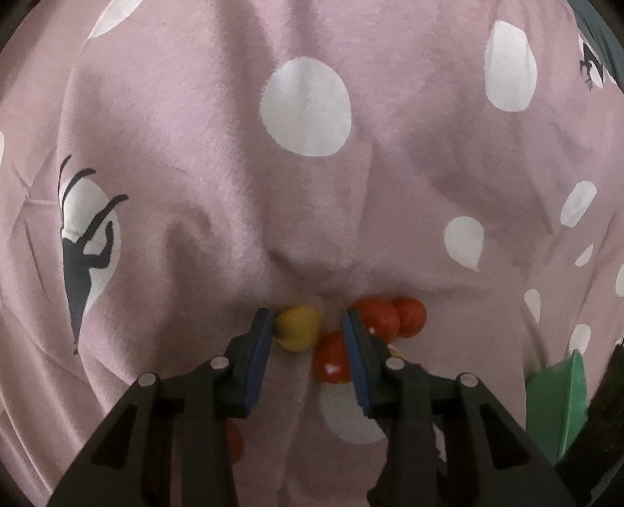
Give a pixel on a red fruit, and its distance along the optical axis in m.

[332, 358], 0.119 meters

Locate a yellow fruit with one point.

[298, 328]

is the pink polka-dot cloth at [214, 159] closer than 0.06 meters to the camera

no

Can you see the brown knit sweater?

no

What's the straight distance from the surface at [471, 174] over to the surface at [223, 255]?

~0.203 meters

